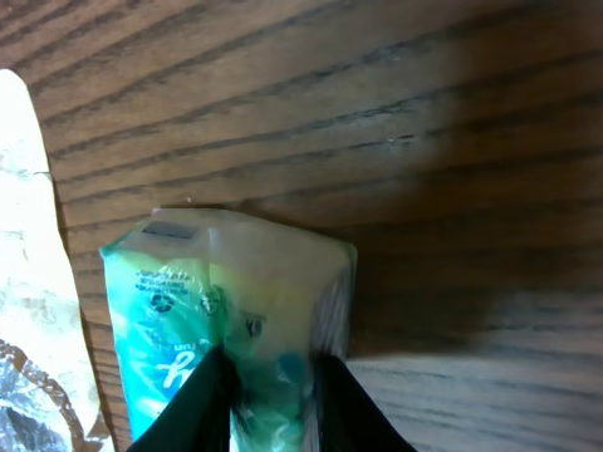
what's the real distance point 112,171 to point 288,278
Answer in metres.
About 0.058 meters.
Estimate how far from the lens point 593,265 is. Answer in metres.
About 0.076 meters.
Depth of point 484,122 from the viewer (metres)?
About 0.073 meters.
